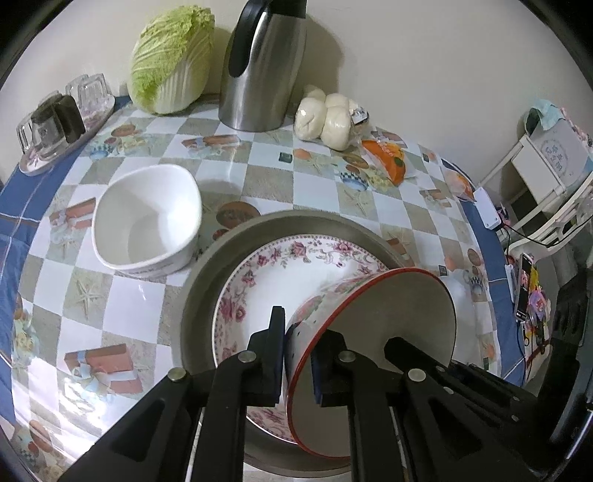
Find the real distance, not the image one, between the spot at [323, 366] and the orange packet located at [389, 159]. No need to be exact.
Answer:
38 centimeters
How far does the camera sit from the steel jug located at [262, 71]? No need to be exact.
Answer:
25 centimeters
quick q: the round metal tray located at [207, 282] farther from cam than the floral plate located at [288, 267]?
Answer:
no
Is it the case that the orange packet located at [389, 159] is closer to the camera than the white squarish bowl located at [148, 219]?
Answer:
no
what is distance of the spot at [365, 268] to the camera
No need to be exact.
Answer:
22 centimeters
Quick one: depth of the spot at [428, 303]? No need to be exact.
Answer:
13 centimeters
